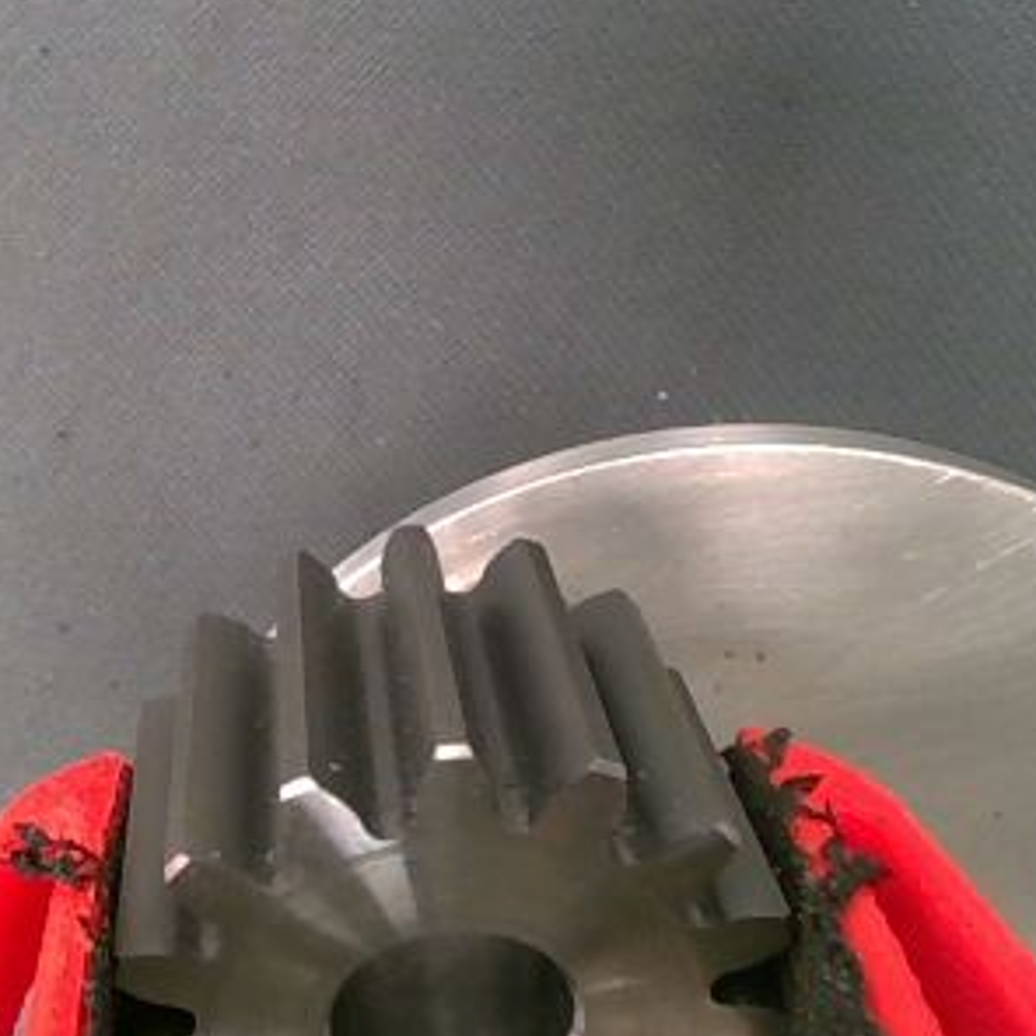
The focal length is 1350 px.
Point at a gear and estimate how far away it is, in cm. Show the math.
Position in the image: (449, 876)
Endpoints: (126, 850), (786, 929)
Apparent span = sqrt((786 - 126)^2 + (929 - 850)^2) = 665 px
Physical span ≈ 4.0 cm
Distance = focal length * physical span / apparent span = 1350 * 4.0 / 665 = 8.1 cm
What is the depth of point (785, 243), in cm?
14.2
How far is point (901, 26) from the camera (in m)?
0.135
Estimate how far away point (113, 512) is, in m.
0.161
